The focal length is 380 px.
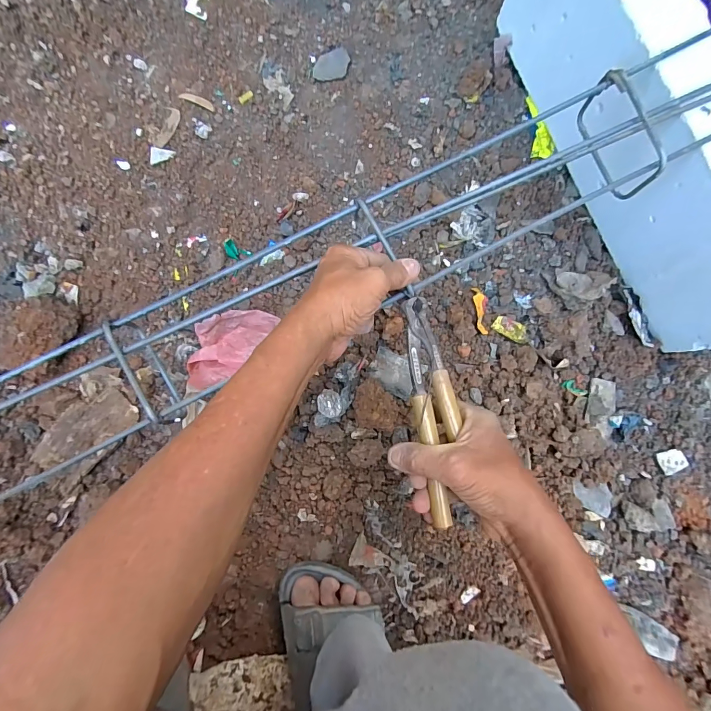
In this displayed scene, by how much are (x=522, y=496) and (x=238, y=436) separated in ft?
0.755

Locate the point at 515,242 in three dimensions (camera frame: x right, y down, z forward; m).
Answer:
(0.248, -0.175, 0.590)

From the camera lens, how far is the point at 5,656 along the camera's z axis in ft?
0.526

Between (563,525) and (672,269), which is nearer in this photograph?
(563,525)

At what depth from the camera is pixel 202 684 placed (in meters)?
0.487

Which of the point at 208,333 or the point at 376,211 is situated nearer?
the point at 208,333

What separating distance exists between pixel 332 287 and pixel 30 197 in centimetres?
60.9

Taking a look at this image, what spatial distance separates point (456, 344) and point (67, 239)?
637mm

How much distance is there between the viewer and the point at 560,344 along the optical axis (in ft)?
1.842

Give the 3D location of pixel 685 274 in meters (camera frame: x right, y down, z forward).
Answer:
(0.433, -0.106, 0.500)

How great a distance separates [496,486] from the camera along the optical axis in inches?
12.36

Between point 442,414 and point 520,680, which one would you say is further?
point 442,414

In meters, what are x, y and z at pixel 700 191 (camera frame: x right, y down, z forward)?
(0.391, -0.186, 0.433)

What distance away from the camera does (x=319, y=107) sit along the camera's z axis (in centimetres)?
63.2

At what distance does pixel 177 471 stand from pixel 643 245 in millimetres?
641

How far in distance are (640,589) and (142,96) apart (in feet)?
3.582

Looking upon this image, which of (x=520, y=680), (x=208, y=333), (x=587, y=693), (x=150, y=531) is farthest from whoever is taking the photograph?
(x=208, y=333)

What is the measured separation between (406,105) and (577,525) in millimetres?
703

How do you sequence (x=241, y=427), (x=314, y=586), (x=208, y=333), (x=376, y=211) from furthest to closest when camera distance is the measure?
1. (x=376, y=211)
2. (x=208, y=333)
3. (x=314, y=586)
4. (x=241, y=427)

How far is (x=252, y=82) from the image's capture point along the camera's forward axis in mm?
630

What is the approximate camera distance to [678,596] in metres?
0.556

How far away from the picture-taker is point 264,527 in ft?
1.766

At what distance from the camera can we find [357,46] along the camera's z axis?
2.083ft
